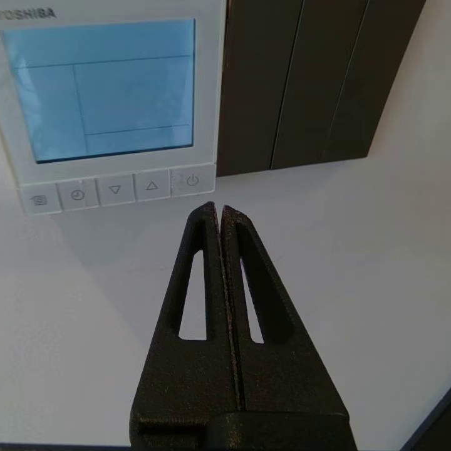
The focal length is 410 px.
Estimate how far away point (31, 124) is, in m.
0.15
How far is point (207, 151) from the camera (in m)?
0.18
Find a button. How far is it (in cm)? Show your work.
Location: (152, 182)
Edge pixels: (134, 187), (169, 183)
Apparent size = √((169 − 134)² + (187 − 183)²) = 35 px
Actual size ≈ 1.6 cm
Distance from the camera = focal length × actual size ÷ apparent size = 410 × 1.6 ÷ 35 = 18.7 cm
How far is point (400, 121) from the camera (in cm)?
21.0
